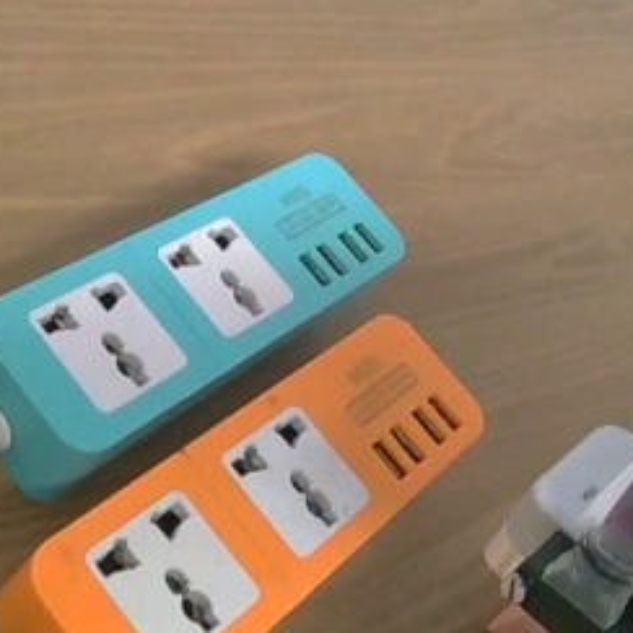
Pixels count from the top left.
Q1. Suppose the image is mirrored so that its top and bottom trade places. Is the orange power strip at <146, 597> then on the right or left side?
A1. left

Q2. Which half of the frame is the worse place to drop a tool that must not touch the orange power strip at <146, 597>, left or right?
A2. left

